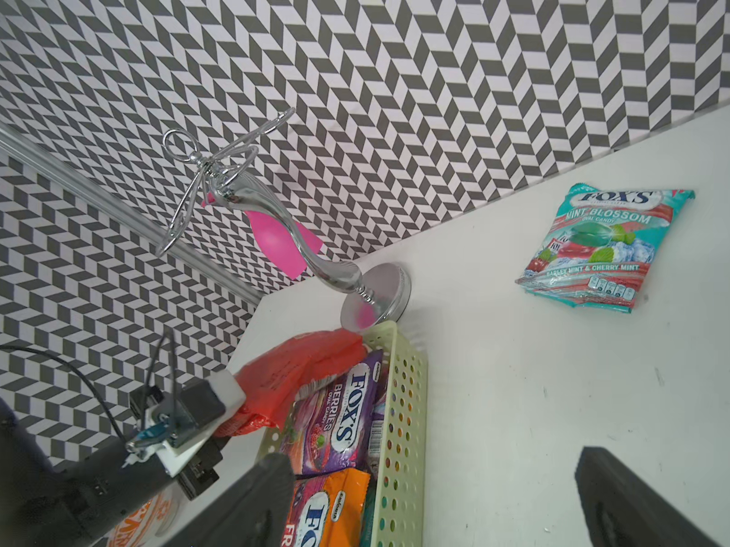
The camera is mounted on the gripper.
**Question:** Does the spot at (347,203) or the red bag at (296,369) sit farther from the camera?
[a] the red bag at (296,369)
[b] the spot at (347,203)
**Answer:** b

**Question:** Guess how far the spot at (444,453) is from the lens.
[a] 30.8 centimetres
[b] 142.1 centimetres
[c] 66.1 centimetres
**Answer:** a

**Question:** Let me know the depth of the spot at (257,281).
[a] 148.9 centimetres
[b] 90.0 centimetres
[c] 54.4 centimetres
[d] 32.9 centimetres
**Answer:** b

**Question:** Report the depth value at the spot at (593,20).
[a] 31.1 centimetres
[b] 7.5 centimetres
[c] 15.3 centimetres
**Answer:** a

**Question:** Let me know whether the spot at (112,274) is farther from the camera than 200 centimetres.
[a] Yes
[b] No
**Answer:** b

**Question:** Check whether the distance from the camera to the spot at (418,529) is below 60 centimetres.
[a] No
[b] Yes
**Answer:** b

